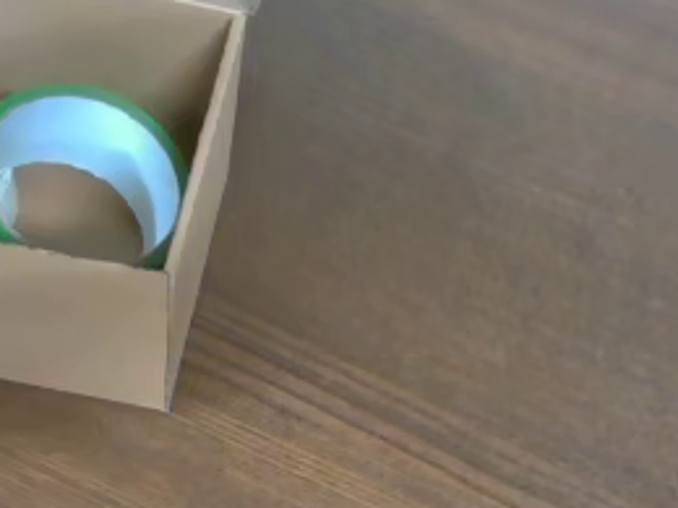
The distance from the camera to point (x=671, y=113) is 52.5cm.
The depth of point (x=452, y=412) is 37.6cm.
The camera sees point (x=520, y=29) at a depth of 54.5cm.
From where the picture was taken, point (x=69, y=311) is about 29.1cm away.
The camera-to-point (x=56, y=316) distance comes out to 29.3cm.
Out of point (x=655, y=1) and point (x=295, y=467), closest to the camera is point (x=295, y=467).
